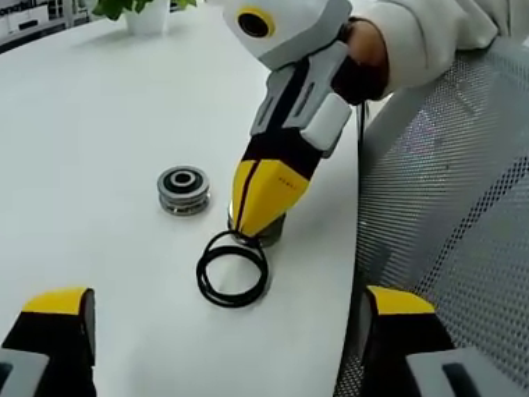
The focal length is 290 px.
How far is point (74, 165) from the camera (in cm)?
27.0
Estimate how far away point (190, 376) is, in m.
0.12
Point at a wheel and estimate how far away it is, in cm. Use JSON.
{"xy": [183, 188], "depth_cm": 22.4}
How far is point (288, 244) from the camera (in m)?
0.21
